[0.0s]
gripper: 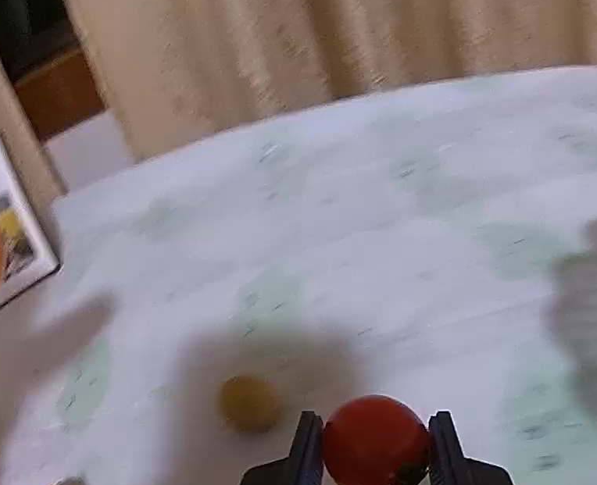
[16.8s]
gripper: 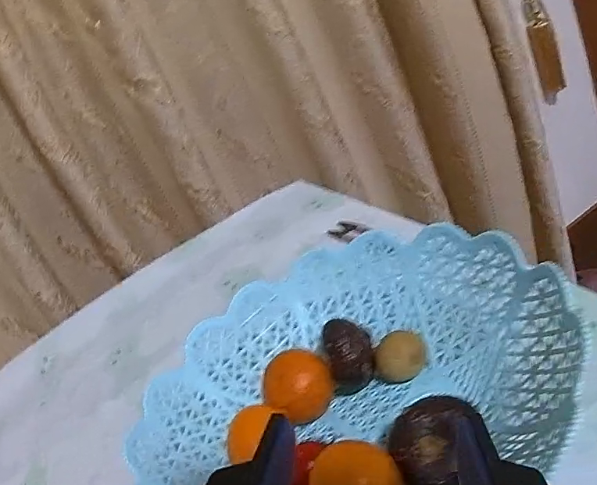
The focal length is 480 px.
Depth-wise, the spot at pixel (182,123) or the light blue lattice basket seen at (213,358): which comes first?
the light blue lattice basket seen at (213,358)
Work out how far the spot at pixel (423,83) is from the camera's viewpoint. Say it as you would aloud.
thirty-three inches
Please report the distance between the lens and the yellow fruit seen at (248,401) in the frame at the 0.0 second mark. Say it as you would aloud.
eight inches
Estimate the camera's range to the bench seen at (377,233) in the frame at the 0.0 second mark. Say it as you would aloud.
twelve inches
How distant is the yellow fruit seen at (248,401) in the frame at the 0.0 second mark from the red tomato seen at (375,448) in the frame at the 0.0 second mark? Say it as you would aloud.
four inches
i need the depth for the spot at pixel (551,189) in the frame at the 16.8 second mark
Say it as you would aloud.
thirty-seven inches
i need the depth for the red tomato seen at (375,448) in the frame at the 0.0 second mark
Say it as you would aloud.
four inches
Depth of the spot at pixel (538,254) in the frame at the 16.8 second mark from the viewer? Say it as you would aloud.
thirty-nine inches
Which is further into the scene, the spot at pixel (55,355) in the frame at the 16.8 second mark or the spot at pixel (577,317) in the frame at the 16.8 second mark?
the spot at pixel (55,355) in the frame at the 16.8 second mark
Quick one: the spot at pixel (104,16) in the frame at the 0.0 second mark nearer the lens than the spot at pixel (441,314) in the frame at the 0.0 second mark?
no
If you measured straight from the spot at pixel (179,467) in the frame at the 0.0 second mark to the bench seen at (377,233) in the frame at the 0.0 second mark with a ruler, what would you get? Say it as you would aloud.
seven inches
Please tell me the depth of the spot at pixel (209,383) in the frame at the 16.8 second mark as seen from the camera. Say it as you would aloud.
ten inches
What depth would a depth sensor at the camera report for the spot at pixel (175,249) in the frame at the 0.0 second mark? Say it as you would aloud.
fourteen inches
